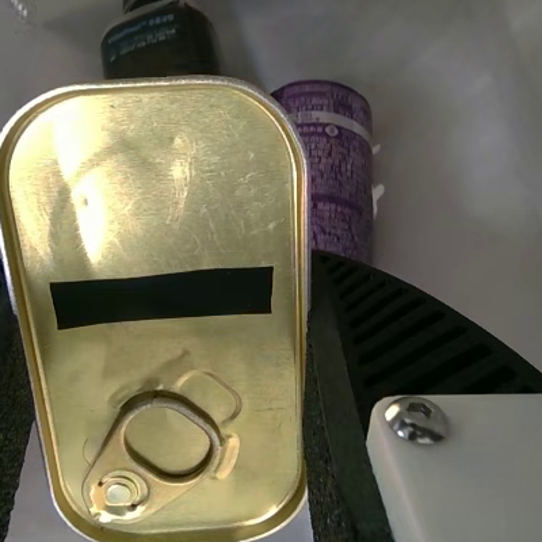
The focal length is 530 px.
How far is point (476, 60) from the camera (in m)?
0.293
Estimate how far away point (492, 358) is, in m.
0.079
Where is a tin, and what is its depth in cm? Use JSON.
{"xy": [155, 201], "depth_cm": 9.5}
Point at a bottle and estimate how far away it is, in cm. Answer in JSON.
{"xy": [157, 44], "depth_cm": 28.0}
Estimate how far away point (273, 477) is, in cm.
10.9
